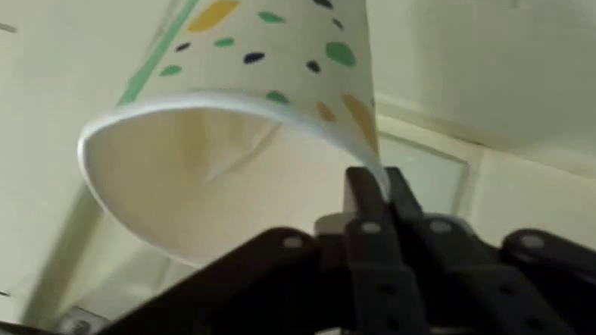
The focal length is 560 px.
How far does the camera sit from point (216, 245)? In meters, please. about 0.202 meters
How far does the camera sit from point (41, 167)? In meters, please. about 0.354 meters
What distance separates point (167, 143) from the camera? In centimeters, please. about 19.6 centimeters
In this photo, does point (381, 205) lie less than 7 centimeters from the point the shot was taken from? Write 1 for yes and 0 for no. 0
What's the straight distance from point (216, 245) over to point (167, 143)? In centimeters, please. about 4.1 centimeters
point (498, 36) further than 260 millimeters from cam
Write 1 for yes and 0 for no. 1
